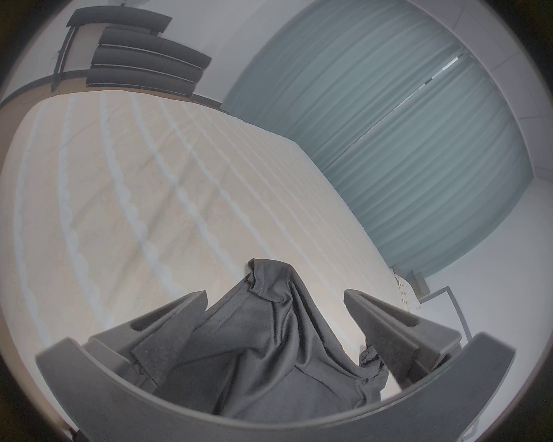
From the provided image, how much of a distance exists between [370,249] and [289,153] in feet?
2.554

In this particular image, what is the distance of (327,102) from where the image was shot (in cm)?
115.6

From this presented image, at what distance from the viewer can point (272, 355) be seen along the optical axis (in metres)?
0.140

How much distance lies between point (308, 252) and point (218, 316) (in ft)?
0.791

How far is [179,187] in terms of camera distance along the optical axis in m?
0.197

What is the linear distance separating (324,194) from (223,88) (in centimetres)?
195.0

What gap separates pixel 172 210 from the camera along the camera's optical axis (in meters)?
0.171

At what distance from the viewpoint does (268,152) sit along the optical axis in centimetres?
54.8

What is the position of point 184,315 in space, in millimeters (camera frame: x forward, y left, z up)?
(65, 50, -52)

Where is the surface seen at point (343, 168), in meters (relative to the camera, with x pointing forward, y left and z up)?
(1.312, -0.650, 0.501)

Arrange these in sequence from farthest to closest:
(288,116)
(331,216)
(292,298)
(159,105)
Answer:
(288,116) → (331,216) → (159,105) → (292,298)

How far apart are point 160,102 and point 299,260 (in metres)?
0.528

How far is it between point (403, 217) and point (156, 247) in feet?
5.636

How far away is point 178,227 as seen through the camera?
16.7 centimetres

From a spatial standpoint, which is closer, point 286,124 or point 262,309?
point 262,309

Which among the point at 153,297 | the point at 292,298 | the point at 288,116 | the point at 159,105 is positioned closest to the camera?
the point at 153,297

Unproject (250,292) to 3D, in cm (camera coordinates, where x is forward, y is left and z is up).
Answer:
(17.9, 3.2, -9.2)

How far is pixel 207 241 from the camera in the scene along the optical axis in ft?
0.607

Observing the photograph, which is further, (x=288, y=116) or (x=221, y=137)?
(x=288, y=116)

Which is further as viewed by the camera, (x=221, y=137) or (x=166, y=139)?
(x=221, y=137)

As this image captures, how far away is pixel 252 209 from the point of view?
11.23 inches

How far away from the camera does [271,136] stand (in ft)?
2.451

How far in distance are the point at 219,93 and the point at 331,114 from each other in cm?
145.1
